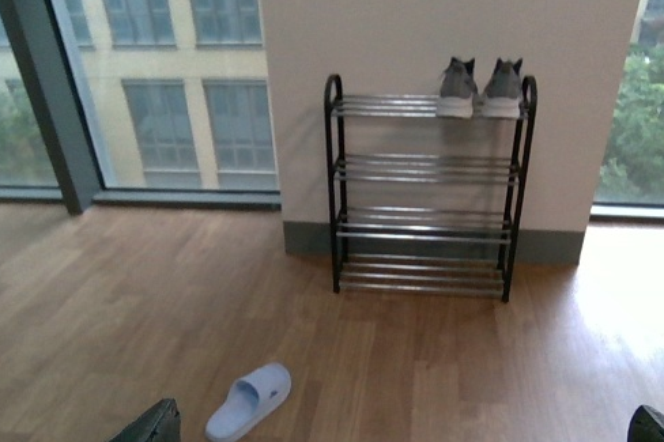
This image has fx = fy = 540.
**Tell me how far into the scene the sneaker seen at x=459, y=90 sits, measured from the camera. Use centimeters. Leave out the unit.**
132.8

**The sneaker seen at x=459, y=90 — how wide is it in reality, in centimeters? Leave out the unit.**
8.7

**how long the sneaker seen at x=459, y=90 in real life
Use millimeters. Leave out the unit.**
132

